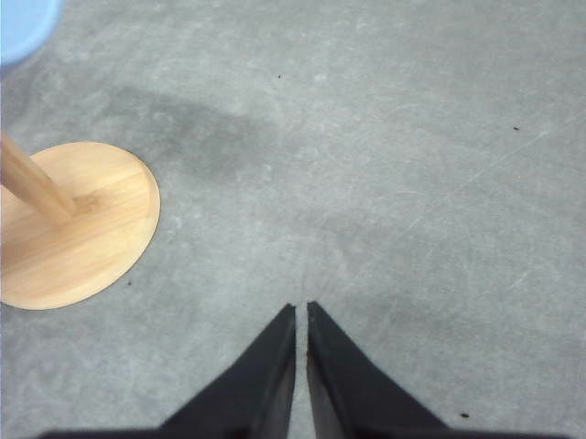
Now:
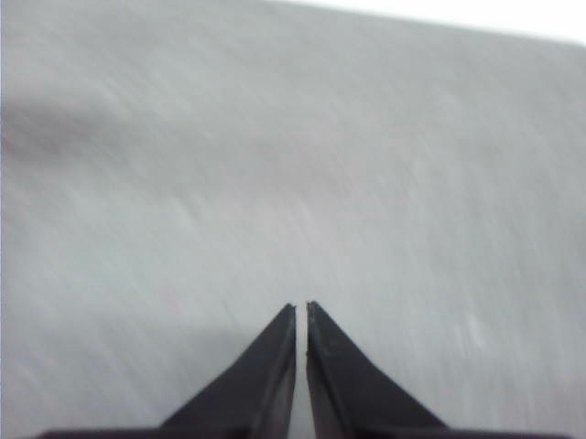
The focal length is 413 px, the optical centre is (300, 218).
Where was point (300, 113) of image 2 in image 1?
[468, 127]
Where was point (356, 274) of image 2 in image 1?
[512, 356]
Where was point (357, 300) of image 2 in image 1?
[509, 388]
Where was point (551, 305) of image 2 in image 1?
out of view
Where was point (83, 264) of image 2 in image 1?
[248, 300]
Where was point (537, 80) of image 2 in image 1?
out of view
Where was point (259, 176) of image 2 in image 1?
[414, 212]
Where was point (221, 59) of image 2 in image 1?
[382, 45]
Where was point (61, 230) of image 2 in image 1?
[229, 259]
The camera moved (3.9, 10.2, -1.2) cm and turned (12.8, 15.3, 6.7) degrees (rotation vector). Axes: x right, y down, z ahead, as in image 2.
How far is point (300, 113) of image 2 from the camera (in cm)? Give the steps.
Match in image 1: (468, 127)
Lens distortion: small
With the camera's turn undone = (468, 127) rotated by (-12.8, -15.3, -6.7) degrees = (341, 213)
Parallax in y = 213 − 113 = 100 px
Pixels from centre = 213 − 218 = -5 px
Depth = (focal length × move down − pixels from centre × move ahead) ÷ parallax = (413 × 10.2 − (-5) × (-1.2)) ÷ 100 = (4212.6 − 6) ÷ 100 = 4206.6 ÷ 100 = 42.1 cm
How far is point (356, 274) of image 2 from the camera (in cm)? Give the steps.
Match in image 1: (512, 356)
Lens distortion: small
With the camera's turn undone = (512, 356) rotated by (-12.8, -15.3, -6.7) degrees = (419, 428)
Parallax in y = 428 − 274 = 154 px
Pixels from centre = 428 − 218 = 210 px
Depth = (focal length × move down − pixels from centre × move ahead) ÷ parallax = (413 × 10.2 − 210 × (-1.2)) ÷ 154 = (4212.6 − (-252)) ÷ 154 = 4464.6 ÷ 154 = 29.0 cm
